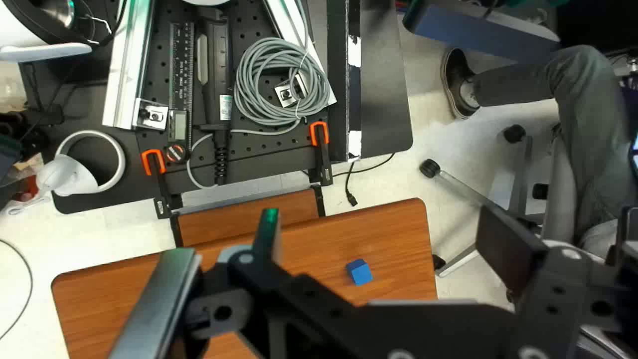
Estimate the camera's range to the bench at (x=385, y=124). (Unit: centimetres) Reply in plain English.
The camera is 62.0 cm from the bench at (x=385, y=124).
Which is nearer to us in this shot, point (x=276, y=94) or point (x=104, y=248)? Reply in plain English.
Point (x=276, y=94), by the look of it.
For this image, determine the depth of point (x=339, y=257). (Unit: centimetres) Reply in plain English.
The depth is 61.0 cm.
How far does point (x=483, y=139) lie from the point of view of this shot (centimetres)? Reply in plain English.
It's 144.3 cm away.
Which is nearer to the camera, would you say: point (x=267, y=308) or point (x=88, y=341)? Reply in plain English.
Point (x=267, y=308), I think.
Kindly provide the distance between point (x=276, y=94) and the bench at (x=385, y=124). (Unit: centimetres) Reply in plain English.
My estimate is 18.9 cm.
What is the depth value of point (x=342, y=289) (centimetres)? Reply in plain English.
Close to 61.9 cm.
